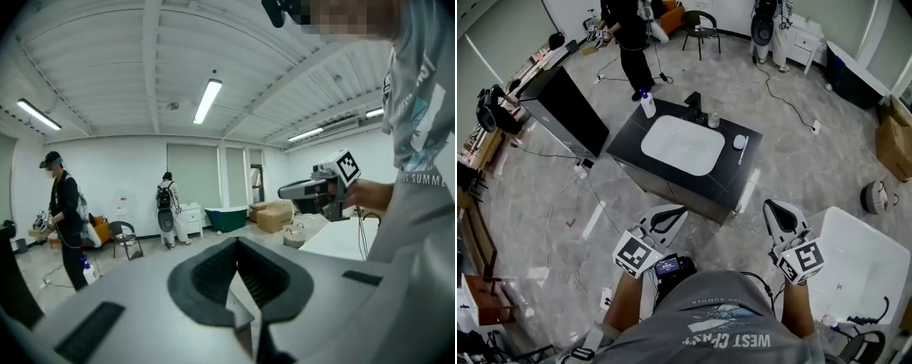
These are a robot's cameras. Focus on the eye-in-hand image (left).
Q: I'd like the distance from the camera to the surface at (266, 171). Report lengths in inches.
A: About 172.3 in.
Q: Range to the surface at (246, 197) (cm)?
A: About 406.2 cm.
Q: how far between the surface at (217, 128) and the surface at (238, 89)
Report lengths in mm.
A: About 1557 mm.
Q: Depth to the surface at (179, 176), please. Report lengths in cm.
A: About 320.9 cm.
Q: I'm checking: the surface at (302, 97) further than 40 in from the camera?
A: Yep.
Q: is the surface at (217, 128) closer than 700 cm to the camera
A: Yep.
